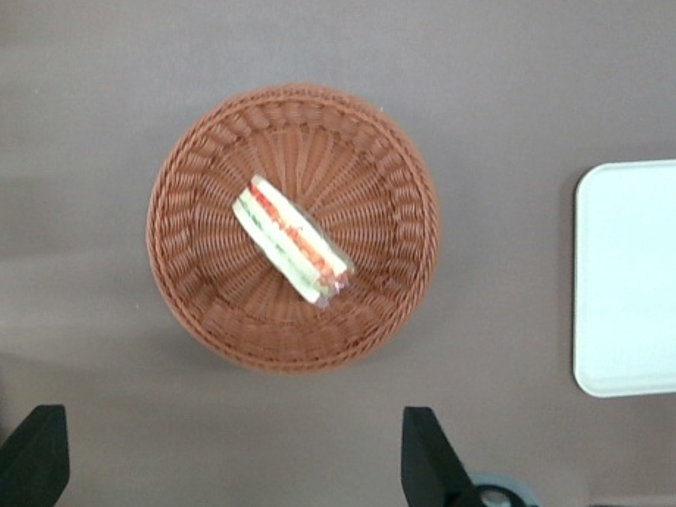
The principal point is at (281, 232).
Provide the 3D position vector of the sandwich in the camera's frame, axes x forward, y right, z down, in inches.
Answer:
(20.8, 0.4, 0.2)
